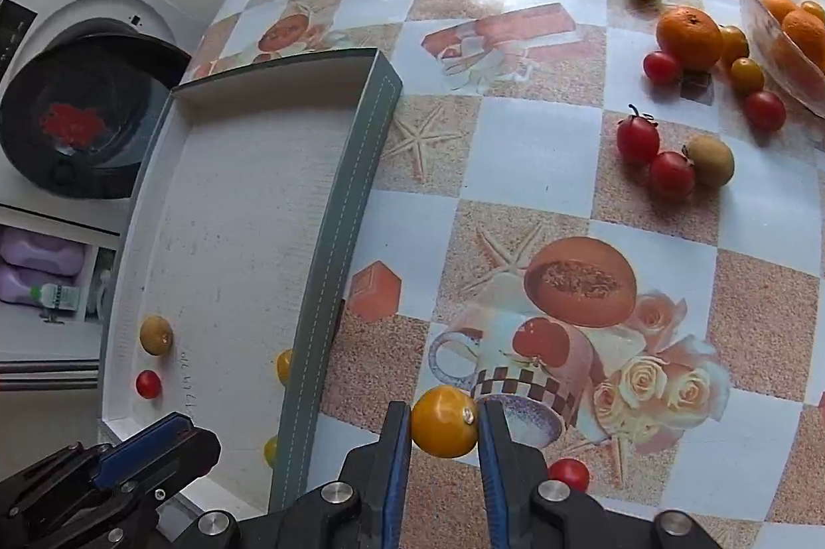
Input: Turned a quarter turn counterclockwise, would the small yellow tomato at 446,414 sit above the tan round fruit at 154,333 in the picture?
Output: Yes.
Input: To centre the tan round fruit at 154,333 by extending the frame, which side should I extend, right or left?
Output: Left.
